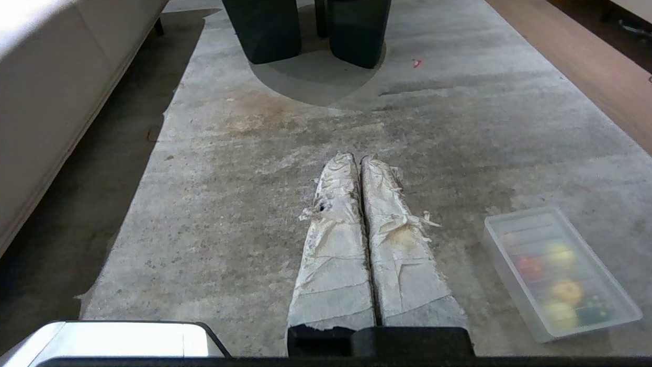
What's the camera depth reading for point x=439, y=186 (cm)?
Looks like 92.2 centimeters.
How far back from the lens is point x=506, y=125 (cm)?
Estimated at 107.2 centimeters.
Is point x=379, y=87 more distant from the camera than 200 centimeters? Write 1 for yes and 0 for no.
0
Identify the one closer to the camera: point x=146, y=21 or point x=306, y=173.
It looks like point x=306, y=173 is nearer.
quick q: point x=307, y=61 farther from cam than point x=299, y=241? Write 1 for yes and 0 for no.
1
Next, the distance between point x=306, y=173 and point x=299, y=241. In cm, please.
Just about 23.3 centimeters.
